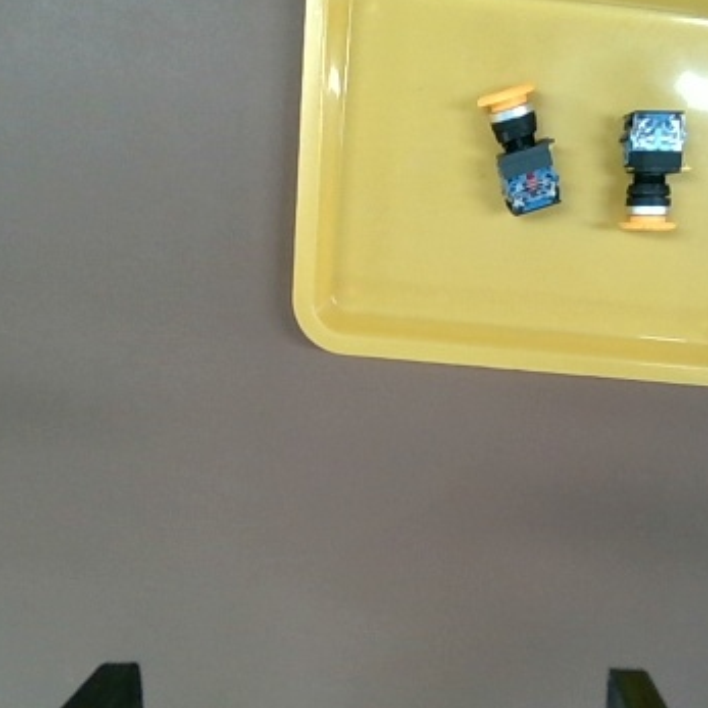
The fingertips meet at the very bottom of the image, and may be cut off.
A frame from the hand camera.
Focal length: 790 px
Estimate the distance from the camera to the yellow tray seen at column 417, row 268. Use centimetres. Leave out the unit.

55.7

How far do I need to slide sideways to line up with the yellow tray, in centimetres?

right: 0.3

